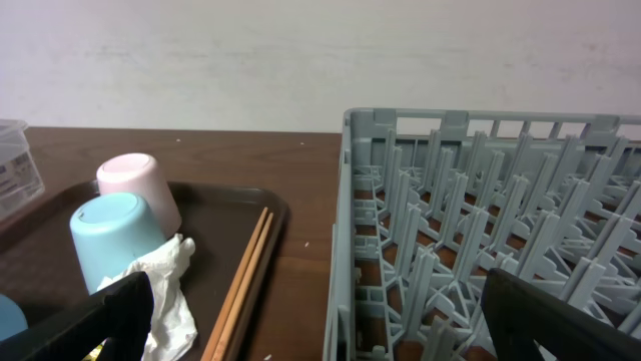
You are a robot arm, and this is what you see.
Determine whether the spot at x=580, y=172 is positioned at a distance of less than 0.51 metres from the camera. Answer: yes
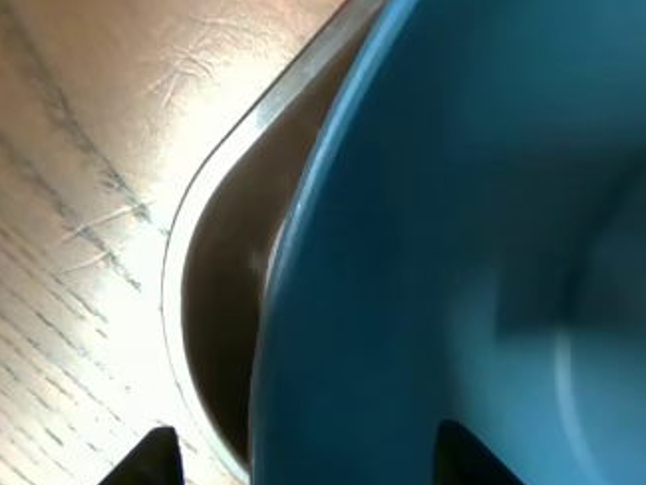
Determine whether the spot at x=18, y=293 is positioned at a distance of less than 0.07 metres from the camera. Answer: no
